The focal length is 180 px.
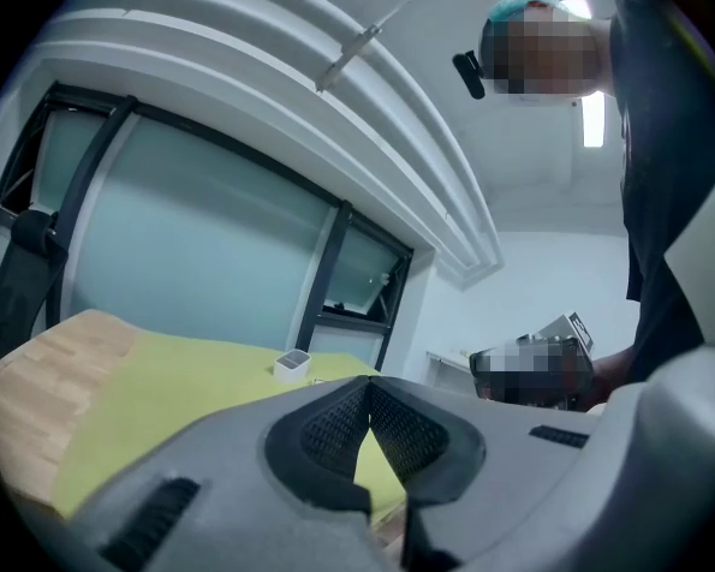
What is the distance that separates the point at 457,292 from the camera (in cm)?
218.5

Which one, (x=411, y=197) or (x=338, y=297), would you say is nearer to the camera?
(x=411, y=197)

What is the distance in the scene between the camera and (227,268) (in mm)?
941

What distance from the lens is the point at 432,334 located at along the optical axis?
1849 millimetres

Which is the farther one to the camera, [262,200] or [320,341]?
[320,341]

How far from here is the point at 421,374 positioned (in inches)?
72.86

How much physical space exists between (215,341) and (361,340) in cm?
124.9

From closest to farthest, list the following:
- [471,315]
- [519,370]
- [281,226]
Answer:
[519,370] → [281,226] → [471,315]

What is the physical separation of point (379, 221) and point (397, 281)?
26.84 inches

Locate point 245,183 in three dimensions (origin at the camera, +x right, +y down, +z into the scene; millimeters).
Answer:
(-677, -620, 920)

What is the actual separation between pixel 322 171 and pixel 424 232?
3.219 ft

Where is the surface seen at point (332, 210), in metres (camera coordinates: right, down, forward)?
(-0.192, -0.565, 1.302)

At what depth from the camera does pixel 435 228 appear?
5.332 ft

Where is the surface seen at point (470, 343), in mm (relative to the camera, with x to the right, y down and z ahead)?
(1450, 737, 2037)

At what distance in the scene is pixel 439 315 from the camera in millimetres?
1892

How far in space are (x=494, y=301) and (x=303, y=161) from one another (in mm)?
2458

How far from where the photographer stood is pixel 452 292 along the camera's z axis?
6.809 ft

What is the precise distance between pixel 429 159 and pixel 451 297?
164.7 centimetres

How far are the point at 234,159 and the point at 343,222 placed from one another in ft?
2.710

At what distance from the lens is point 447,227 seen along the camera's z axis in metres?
1.560

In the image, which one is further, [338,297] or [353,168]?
[338,297]

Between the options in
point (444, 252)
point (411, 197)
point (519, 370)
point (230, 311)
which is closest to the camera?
point (519, 370)

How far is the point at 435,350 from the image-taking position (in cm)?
196.7
